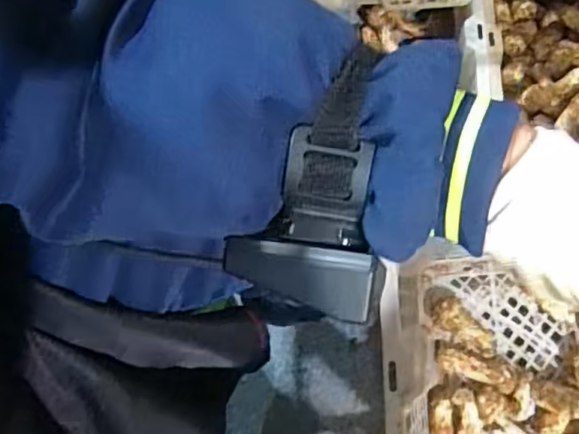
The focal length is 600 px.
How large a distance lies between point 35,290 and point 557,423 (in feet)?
1.457

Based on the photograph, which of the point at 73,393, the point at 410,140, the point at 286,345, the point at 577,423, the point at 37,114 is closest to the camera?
the point at 410,140

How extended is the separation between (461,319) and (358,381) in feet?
0.764

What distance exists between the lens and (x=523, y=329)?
59.8cm

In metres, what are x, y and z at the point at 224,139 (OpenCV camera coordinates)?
(-0.025, -0.033, 0.258)

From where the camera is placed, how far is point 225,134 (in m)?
0.256

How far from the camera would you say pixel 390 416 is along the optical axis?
18.39 inches

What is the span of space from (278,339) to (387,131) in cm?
58.5

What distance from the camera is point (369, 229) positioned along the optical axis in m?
0.269

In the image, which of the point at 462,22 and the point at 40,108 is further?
the point at 462,22

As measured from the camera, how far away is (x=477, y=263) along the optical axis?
612 mm

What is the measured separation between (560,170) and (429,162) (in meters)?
0.059

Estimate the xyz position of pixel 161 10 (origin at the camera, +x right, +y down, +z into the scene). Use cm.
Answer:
(-5.1, -8.5, 25.2)

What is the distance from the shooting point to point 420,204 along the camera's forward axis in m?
0.250

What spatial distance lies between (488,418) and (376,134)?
41.6 centimetres

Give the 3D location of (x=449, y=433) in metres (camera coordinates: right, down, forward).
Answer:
(0.151, 0.196, 0.582)

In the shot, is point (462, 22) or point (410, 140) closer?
point (410, 140)

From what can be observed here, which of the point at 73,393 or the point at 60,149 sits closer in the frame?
the point at 60,149

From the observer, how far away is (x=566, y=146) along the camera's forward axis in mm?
244

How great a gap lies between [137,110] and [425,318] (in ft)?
1.448

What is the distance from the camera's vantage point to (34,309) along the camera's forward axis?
0.383m

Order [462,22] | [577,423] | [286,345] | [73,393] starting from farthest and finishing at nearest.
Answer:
[286,345]
[462,22]
[577,423]
[73,393]

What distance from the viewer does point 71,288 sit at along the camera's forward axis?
0.379m
